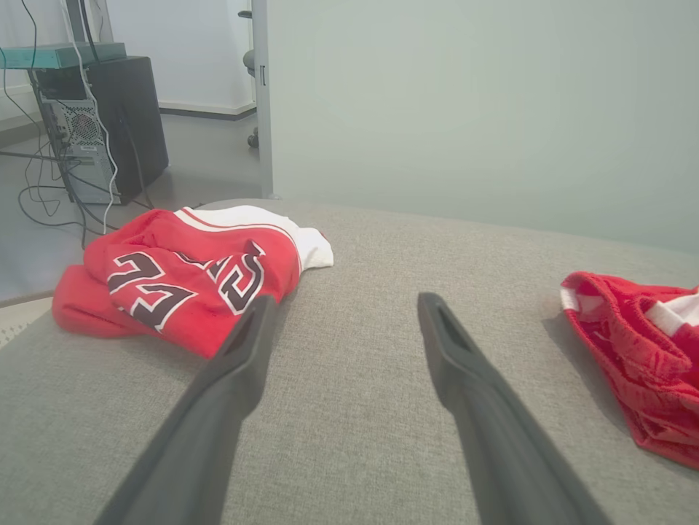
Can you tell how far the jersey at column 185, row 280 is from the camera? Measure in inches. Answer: 9.4 inches
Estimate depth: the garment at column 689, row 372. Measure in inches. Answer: 7.8 inches
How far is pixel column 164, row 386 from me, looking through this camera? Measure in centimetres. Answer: 22.1 centimetres
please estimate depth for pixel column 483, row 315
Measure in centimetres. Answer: 28.2 centimetres
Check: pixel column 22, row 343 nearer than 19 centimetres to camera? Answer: nope
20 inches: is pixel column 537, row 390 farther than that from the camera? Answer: nope
